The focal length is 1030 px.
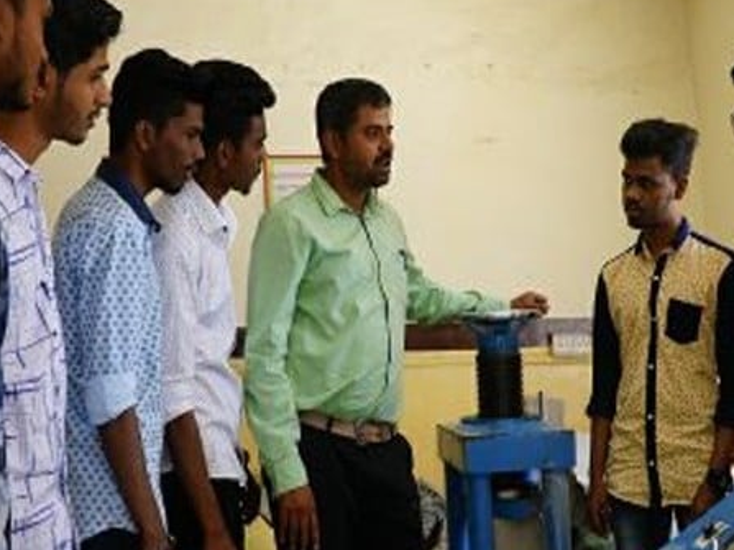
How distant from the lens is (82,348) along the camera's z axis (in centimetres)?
152

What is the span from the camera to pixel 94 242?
1563 mm

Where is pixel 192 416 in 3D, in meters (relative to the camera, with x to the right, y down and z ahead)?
(-0.31, 0.25, 1.83)

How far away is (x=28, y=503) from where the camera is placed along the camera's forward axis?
1.10m

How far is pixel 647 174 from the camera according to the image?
2223mm

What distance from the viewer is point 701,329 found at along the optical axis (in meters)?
2.16

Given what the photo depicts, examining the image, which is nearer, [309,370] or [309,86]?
[309,370]

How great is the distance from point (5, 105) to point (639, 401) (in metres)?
1.56

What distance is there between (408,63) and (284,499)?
7.33 feet

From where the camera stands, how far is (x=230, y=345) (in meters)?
2.01

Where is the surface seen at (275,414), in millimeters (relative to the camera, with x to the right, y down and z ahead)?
(-181, 275, 2040)

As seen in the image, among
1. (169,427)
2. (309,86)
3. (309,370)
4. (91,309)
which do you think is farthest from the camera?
(309,86)

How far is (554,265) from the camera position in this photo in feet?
12.9

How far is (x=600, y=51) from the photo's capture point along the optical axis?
3.96m

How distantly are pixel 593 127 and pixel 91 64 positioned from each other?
275 centimetres

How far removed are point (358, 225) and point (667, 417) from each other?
771mm

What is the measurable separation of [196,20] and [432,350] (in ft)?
4.83

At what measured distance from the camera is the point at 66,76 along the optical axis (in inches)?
59.0

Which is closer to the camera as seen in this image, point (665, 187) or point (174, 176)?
point (174, 176)

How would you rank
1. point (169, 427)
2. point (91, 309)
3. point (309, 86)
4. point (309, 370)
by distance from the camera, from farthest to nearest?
point (309, 86) → point (309, 370) → point (169, 427) → point (91, 309)

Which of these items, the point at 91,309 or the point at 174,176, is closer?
the point at 91,309

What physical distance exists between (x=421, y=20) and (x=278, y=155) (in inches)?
29.4

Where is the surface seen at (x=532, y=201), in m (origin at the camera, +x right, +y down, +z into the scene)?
(0.63, -0.28, 3.93)
